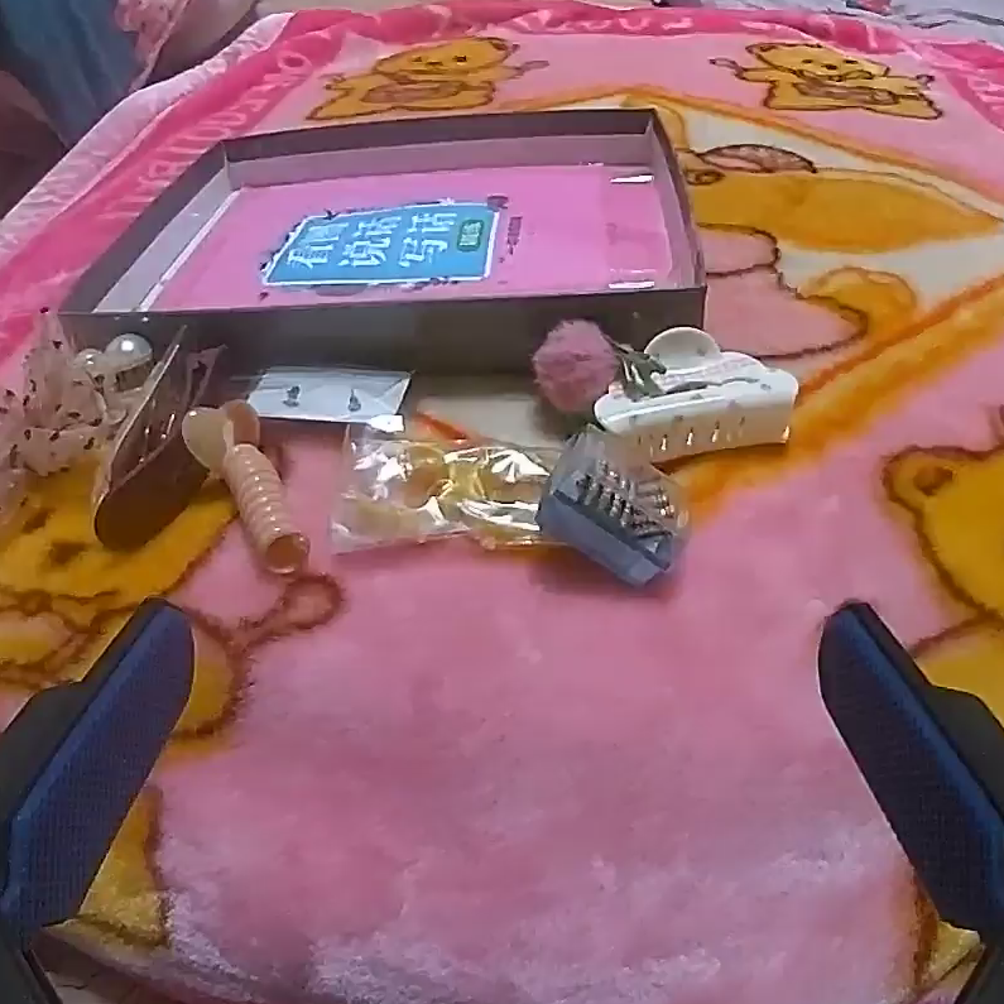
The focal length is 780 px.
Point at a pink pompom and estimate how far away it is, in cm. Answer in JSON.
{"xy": [579, 360], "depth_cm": 28.2}
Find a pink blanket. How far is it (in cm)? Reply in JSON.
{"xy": [466, 816], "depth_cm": 18.9}
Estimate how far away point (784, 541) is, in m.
0.242
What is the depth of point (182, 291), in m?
0.405
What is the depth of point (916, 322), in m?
0.333
